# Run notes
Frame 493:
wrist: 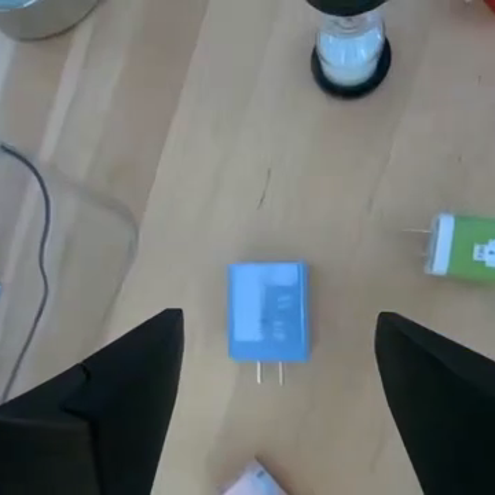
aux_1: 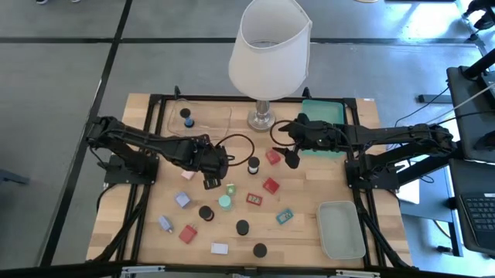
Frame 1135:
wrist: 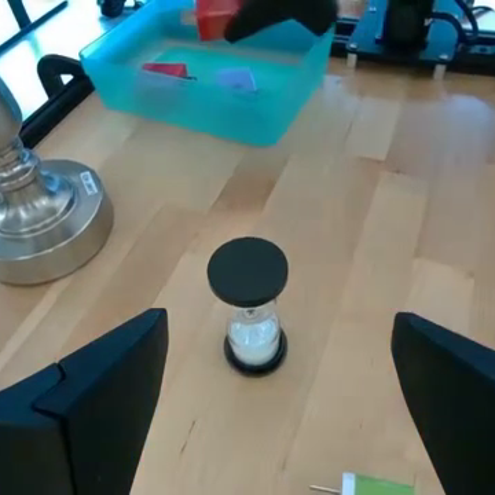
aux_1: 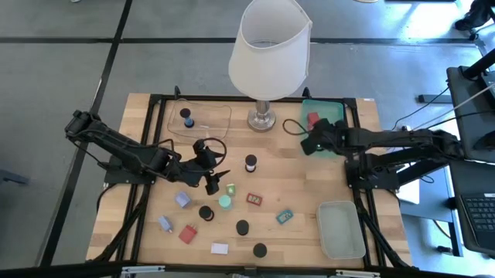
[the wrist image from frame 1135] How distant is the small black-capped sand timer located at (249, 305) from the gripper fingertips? 13.4 cm away.
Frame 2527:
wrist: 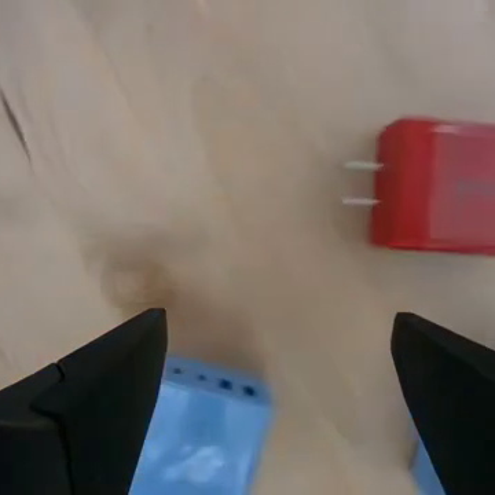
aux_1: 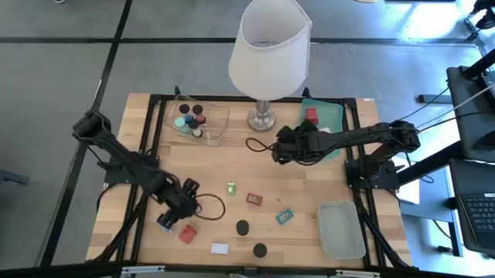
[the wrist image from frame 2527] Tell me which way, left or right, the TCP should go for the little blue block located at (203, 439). Hmm, left.
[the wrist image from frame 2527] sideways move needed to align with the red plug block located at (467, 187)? Close to 6.8 cm right.
